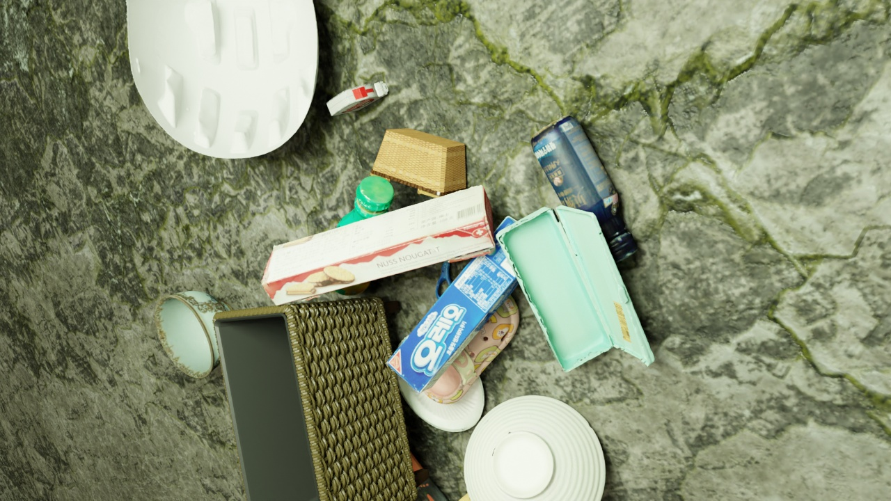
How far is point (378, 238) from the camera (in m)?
0.717
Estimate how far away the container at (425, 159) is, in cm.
78.1
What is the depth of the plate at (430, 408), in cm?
91.4
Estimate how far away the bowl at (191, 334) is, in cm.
115.7
